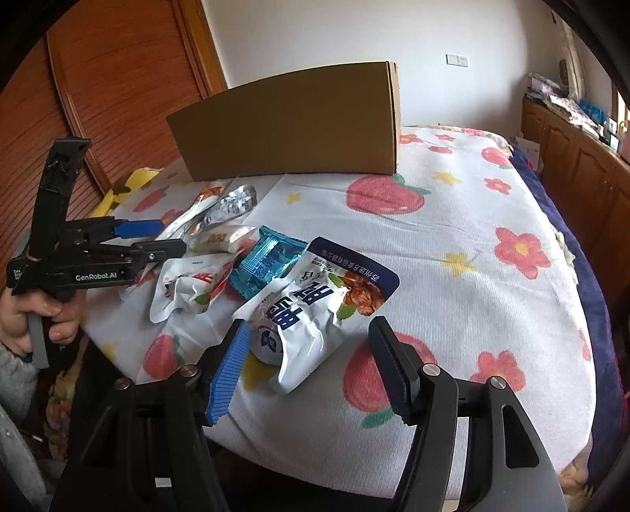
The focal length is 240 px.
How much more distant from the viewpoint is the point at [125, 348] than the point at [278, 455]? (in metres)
Looks like 0.055 metres.
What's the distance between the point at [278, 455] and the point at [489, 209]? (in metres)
Roughly 0.243 metres in a straight line.
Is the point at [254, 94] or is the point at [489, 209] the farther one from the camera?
Probably the point at [254, 94].
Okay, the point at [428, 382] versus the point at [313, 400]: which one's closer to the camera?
Closer: the point at [428, 382]
